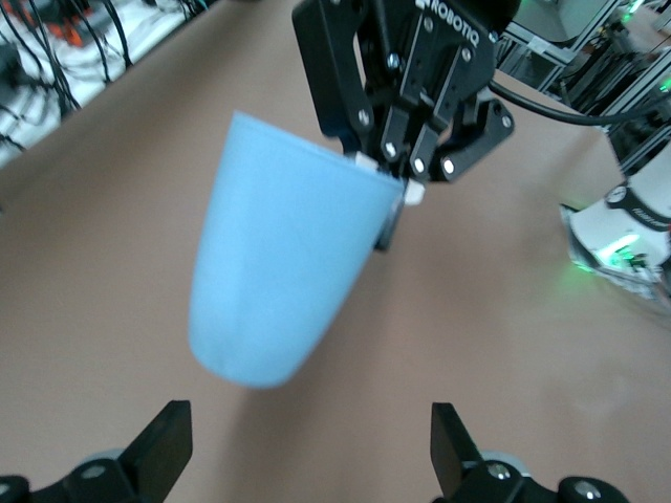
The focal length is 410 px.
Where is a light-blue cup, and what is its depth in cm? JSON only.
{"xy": [297, 214], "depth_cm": 17.4}
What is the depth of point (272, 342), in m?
0.197
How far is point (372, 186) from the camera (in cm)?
17.6
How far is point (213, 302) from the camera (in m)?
0.197
